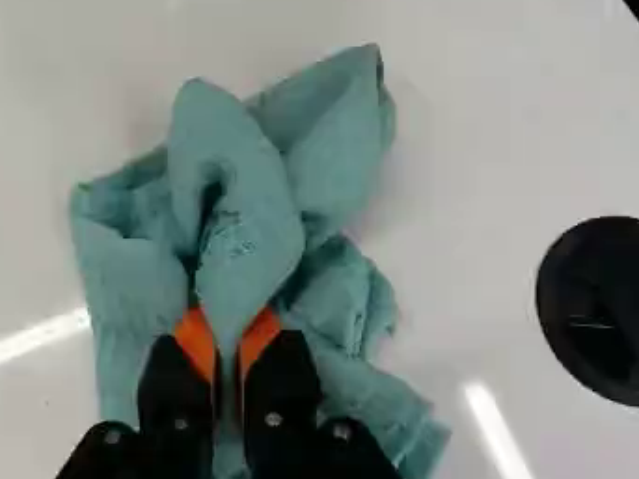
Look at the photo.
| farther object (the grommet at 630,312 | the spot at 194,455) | the grommet at 630,312 |
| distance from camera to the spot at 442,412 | 22cm |
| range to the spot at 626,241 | 25cm |
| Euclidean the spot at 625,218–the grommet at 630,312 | 5cm |
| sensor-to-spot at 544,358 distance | 23cm |
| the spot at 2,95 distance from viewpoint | 22cm |
